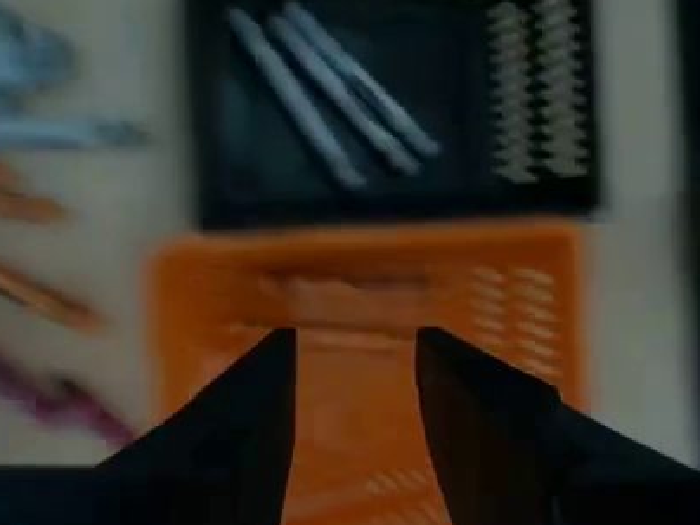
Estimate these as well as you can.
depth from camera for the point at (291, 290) 22.6 cm
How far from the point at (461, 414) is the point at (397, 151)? 16.9 cm
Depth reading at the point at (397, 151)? 23.9 cm
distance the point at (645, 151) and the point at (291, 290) 20.3 cm
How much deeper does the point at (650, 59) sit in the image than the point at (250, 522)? 23.8 cm
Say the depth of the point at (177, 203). 21.2 cm
